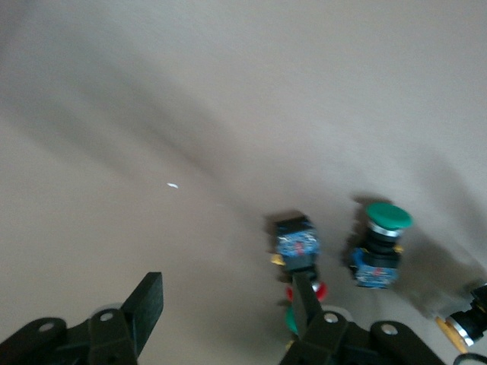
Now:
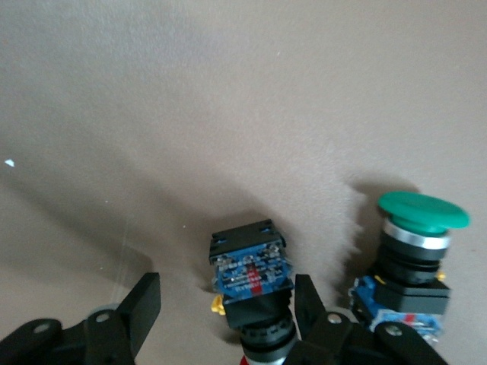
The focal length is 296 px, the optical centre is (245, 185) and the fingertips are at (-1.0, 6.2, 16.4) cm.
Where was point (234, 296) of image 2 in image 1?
[288, 255]
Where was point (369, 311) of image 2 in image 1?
[357, 265]
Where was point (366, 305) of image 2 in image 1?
[356, 262]
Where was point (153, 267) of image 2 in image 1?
[241, 241]
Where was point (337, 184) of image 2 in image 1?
[345, 198]
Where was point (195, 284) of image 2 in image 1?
[263, 248]
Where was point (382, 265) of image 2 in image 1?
[366, 243]
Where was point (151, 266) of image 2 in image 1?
[240, 240]
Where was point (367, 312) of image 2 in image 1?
[356, 266]
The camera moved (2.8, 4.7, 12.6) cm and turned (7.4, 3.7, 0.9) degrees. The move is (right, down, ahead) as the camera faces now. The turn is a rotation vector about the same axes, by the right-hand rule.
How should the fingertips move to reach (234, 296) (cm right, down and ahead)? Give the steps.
Same point in image 1: (288, 255)
Lens distortion: small
Corrected for the turn = (288, 255) rotated by (-7.4, -3.7, -0.9) degrees = (271, 296)
Shift in x = 271 − 234 = 37 px
Pixels from centre = 271 − 245 = 26 px
Depth = (focal length × move right − pixels from centre × move ahead) / shift = (296 × 2.8 − 26 × 12.6) / 37 = (828.8 − 327.6) / 37 = 501.2 / 37 = 13.5 cm
Right of the camera = (x − centre x) × depth / focal length = (234 − 245) × 13.5 / 296 = -0.5 cm
Down from the camera = (y − centre y) × depth / focal length = (296 − 185) × 13.5 / 296 = 5.1 cm
Offset = (right, down, depth) − fingertips = (-0.5, 5.1, 13.5) − (-1.0, 6.2, 16.4) = (0.5, -1.1, -2.9) cm
Between the fingers? maybe
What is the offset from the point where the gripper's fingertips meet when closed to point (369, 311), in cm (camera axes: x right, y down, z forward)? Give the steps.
Same point in image 1: (357, 265)
Lens distortion: small
Corrected for the turn = (357, 265) rotated by (-7.4, -3.7, -0.9) degrees = (342, 304)
Shift in x = 342 − 369 = -27 px
Pixels from centre = 342 − 245 = 97 px
Depth = (focal length × move right − pixels from centre × move ahead) / shift = (296 × 2.8 − 97 × 12.6) / (-27) = (828.8 − 1222.2) / (-27) = -393.4 / (-27) = 14.6 cm
Right of the camera = (x − centre x) × depth / focal length = (369 − 245) × 14.6 / 296 = 6.1 cm
Down from the camera = (y − centre y) × depth / focal length = (311 − 185) × 14.6 / 296 = 6.2 cm
Offset = (right, down, depth) − fingertips = (6.1, 6.2, 14.6) − (-1.0, 6.2, 16.4) = (7.1, 0.0, -1.8) cm
Between the fingers? no
